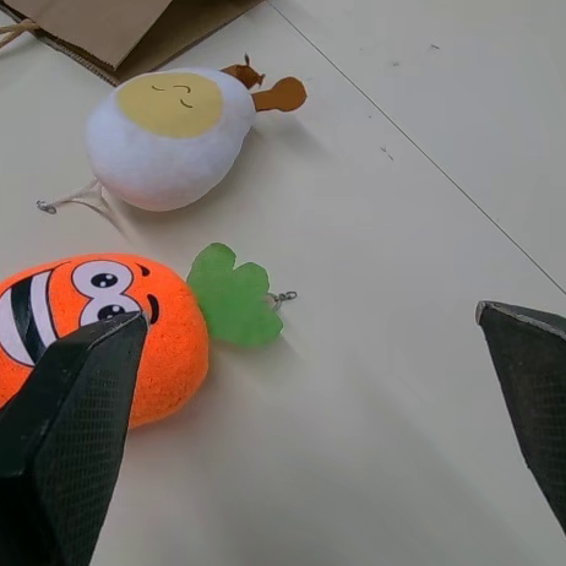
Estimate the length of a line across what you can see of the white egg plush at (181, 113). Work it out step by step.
True span ~ 6.1 cm
Edges: (144, 74), (230, 165)
Apparent span = sqrt((230 - 144)**2 + (165 - 74)**2) = 125 px
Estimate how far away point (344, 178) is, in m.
0.269
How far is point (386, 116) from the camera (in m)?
0.302
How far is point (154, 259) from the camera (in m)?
0.223
